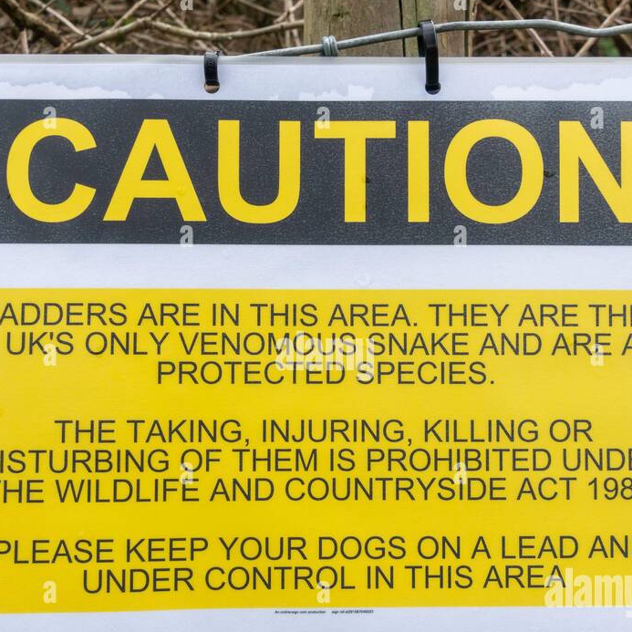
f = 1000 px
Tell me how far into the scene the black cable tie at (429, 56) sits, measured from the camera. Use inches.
Roughly 19.5 inches.
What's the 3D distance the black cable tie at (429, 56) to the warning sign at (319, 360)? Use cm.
Roughly 16.0 centimetres.
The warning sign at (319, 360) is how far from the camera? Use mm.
Roughly 493 millimetres.
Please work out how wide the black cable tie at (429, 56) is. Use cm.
Roughly 0.9 centimetres.
